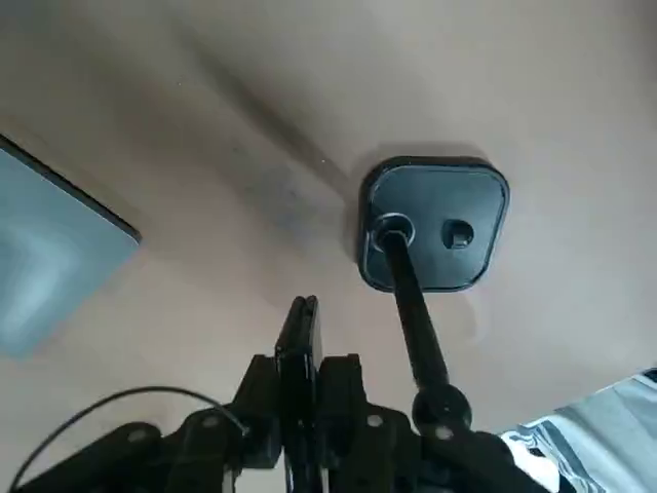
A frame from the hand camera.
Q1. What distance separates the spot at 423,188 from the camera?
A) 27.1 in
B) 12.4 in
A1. B

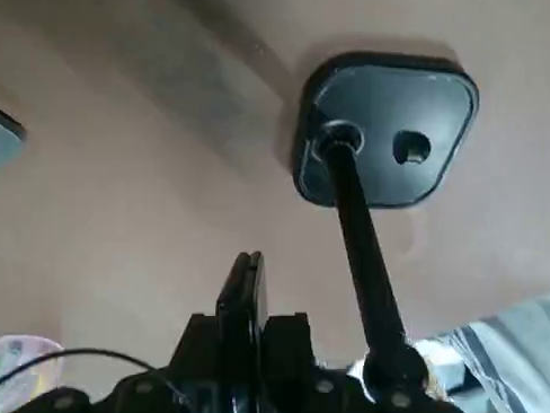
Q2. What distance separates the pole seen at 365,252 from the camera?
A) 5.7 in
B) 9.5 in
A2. B

